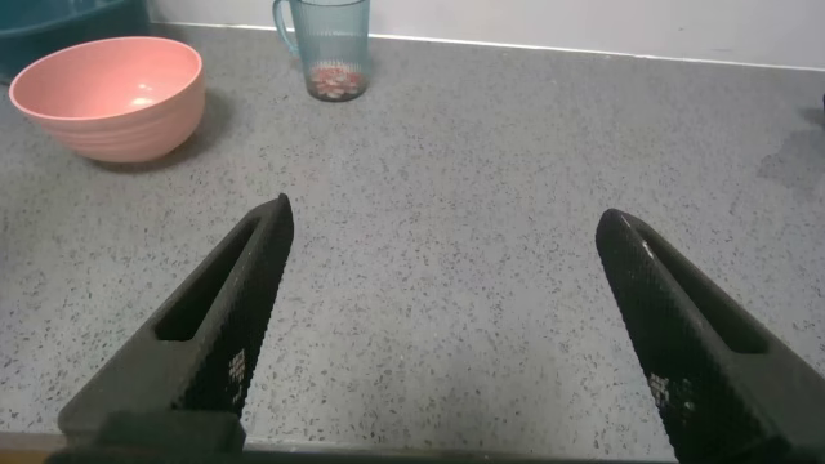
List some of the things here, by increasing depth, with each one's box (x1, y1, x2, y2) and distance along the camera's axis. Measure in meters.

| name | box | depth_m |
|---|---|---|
| pink bowl | [9, 37, 205, 162] | 0.413 |
| blue glass mug | [272, 0, 370, 102] | 0.423 |

